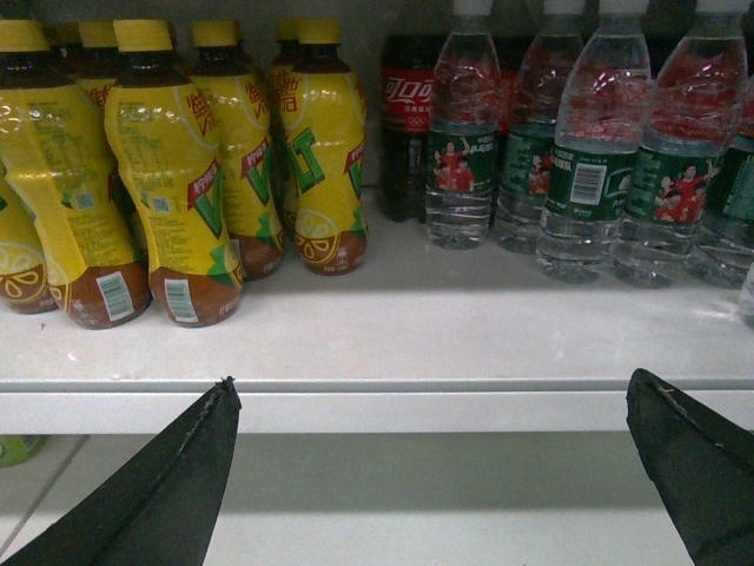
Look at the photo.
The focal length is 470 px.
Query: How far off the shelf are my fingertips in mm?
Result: The drop is 136 mm.
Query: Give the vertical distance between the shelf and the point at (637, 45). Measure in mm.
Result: Its height is 187 mm.
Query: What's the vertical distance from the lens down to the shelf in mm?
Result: The camera is at 207 mm.
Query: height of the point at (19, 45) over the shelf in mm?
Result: Its height is 189 mm.
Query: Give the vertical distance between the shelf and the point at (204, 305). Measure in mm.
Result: It's 23 mm up.
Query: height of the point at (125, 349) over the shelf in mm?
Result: It's 0 mm up.
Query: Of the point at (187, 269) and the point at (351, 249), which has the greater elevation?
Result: It's the point at (187, 269).
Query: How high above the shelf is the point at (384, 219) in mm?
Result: It's 0 mm up.
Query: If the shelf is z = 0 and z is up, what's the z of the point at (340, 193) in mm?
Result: It's 77 mm up.
